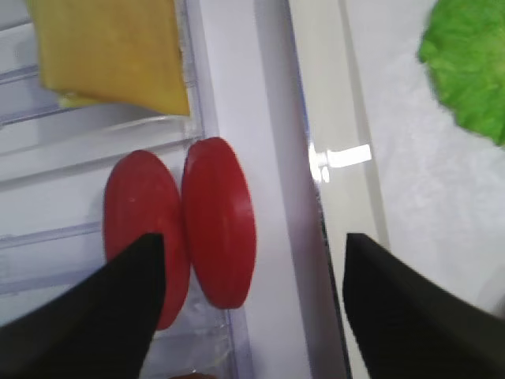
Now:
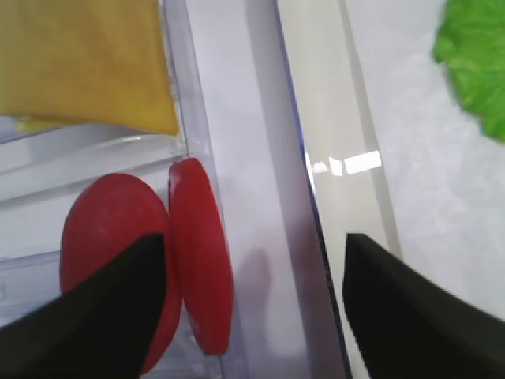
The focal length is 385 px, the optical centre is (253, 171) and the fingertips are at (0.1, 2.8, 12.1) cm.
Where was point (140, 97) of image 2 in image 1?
[157, 81]
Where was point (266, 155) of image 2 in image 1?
[270, 145]
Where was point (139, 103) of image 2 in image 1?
[157, 86]
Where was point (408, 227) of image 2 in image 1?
[391, 205]
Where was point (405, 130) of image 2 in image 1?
[392, 121]
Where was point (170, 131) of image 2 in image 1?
[183, 114]
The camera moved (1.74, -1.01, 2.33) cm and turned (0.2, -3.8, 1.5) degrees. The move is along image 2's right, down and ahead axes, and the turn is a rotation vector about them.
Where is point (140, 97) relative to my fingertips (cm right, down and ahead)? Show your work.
Same point in image 1: (157, 81)
Lens distortion: small
Without the rotation = (157, 81) rotated by (-0.2, 3.8, -1.5) degrees = (182, 86)
Parallax in x = 182 - 140 = 42 px
Pixels from centre = 182 - 253 = -71 px
Depth = (focal length * move right - pixels from centre * move ahead) / parallax = (385 * 1.74 - (-71) * 2.33) / 42 = (669.9 - (-165.43)) / 42 = 835.33 / 42 = 19.9 cm
Right of the camera = (x - centre x) * depth / focal length = (140 - 253) * 19.9 / 385 = -5.8 cm
Down from the camera = (y - centre y) * depth / focal length = (97 - 171) * 19.9 / 385 = -3.8 cm
Offset = (right, down, depth) - fingertips = (-5.8, -3.8, 19.9) - (0.1, 2.8, 12.1) = (-5.9, -6.6, 7.8) cm
Is that point where the fingertips would close? no
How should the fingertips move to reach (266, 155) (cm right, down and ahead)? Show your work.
Same point in image 1: (270, 145)
Lens distortion: small
Without the rotation = (270, 145) rotated by (-0.2, 3.8, -1.5) degrees = (295, 145)
Parallax in x = 295 - 266 = 29 px
Pixels from centre = 295 - 253 = 42 px
Depth = (focal length * move right - pixels from centre * move ahead) / parallax = (385 * 1.74 - 42 * 2.33) / 29 = (669.9 - 97.86) / 29 = 572.04 / 29 = 19.7 cm
Right of the camera = (x - centre x) * depth / focal length = (266 - 253) * 19.7 / 385 = 0.7 cm
Down from the camera = (y - centre y) * depth / focal length = (155 - 171) * 19.7 / 385 = -0.8 cm
Offset = (right, down, depth) - fingertips = (0.7, -0.8, 19.7) - (0.1, 2.8, 12.1) = (0.6, -3.6, 7.6) cm
Is that point where the fingertips would close? no
